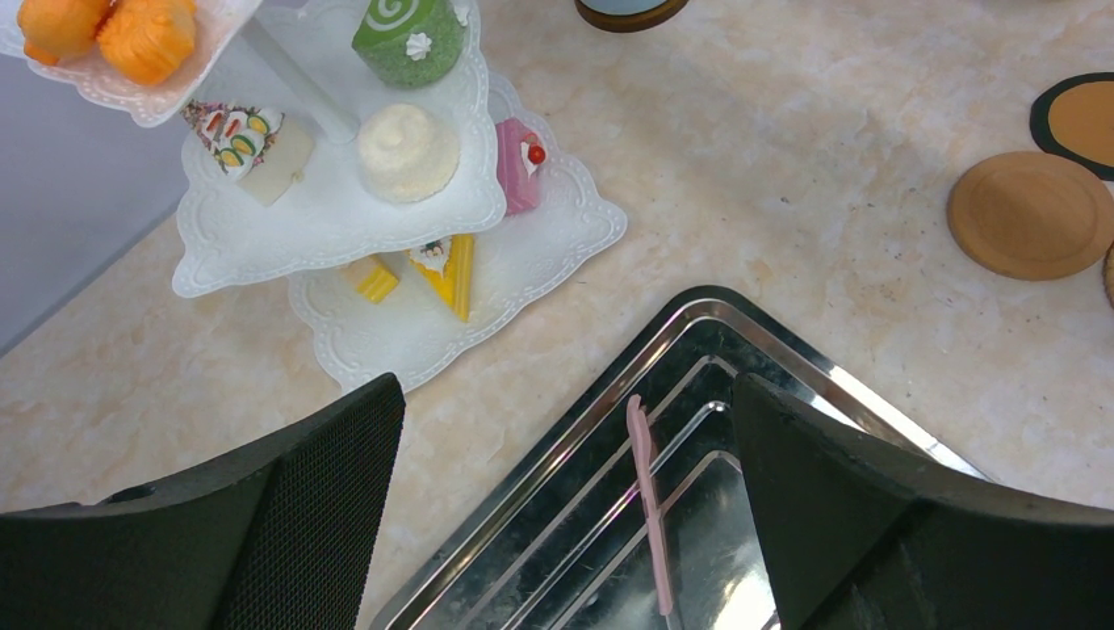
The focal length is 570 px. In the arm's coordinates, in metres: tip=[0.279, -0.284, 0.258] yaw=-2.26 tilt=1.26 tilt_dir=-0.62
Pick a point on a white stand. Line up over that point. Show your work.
White stand: at (334, 118)
Spot straight below the gripper: (651, 480)
Offset right in the picture ≈ -0.155 m
Offset up in the picture ≈ 0.187 m
Picture right, in the arm's axes = (cos(yaw), sin(yaw)) = (cos(-2.26), sin(-2.26)) = (-0.636, -0.772)
Picture up, in the arm's axes = (-sin(yaw), cos(yaw)) = (0.772, -0.636)
Move = offset right · picture right + offset up · picture up = -0.155 · (-0.636, -0.772) + 0.187 · (0.772, -0.636) = (0.243, 0.001) m
Target = tip + move = (0.279, -0.284) + (0.243, 0.001) = (0.522, -0.283) m
Distance to move = √(0.243² + 0.001²) = 0.243 m
Already lined up (within 0.02 m)? 0.243 ≥ 0.02, so no
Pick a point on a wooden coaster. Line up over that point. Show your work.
Wooden coaster: at (1030, 204)
Spot straight below the gripper: (651, 480)
Offset right in the picture ≈ 0.255 m
Offset up in the picture ≈ 0.164 m
Picture right, in the arm's axes = (cos(yaw), sin(yaw)) = (cos(-2.26), sin(-2.26)) = (-0.636, -0.772)
Picture up, in the arm's axes = (-sin(yaw), cos(yaw)) = (0.772, -0.636)
Move = offset right · picture right + offset up · picture up = 0.255 · (-0.636, -0.772) + 0.164 · (0.772, -0.636) = (-0.036, -0.301) m
Target = tip + move = (0.279, -0.284) + (-0.036, -0.301) = (0.243, -0.585) m
Distance to move = √((-0.036)² + (-0.301)²) = 0.303 m
Already lined up (within 0.02 m)? 0.303 ≥ 0.02, so no
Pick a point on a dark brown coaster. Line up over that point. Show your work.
Dark brown coaster: at (628, 25)
Spot straight below the gripper: (651, 480)
Offset right in the picture ≈ 0.003 m
Offset up in the picture ≈ 0.373 m
Picture right, in the arm's axes = (cos(yaw), sin(yaw)) = (cos(-2.26), sin(-2.26)) = (-0.636, -0.772)
Picture up, in the arm's axes = (-sin(yaw), cos(yaw)) = (0.772, -0.636)
Move = offset right · picture right + offset up · picture up = 0.003 · (-0.636, -0.772) + 0.373 · (0.772, -0.636) = (0.286, -0.240) m
Target = tip + move = (0.279, -0.284) + (0.286, -0.240) = (0.565, -0.524) m
Distance to move = √(0.286² + (-0.240)²) = 0.373 m
Already lined up (within 0.02 m)? 0.373 ≥ 0.02, so no
